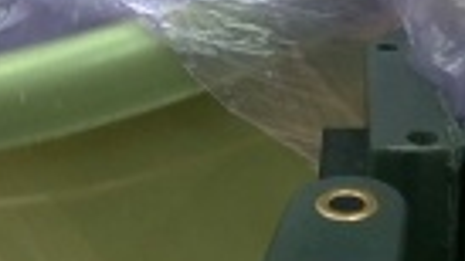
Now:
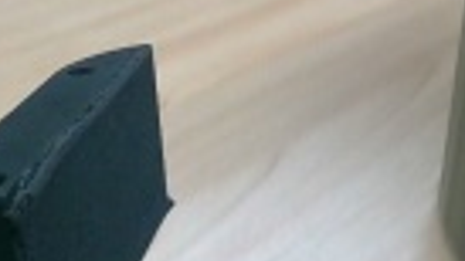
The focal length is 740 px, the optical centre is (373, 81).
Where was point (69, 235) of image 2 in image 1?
on the gripper
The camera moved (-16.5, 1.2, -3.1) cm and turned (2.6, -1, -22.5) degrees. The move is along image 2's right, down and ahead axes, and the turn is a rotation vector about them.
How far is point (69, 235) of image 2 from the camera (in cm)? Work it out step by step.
In image 1: it moves with the camera, so can't triangulate
Estimated depth ≈ 7.5 cm
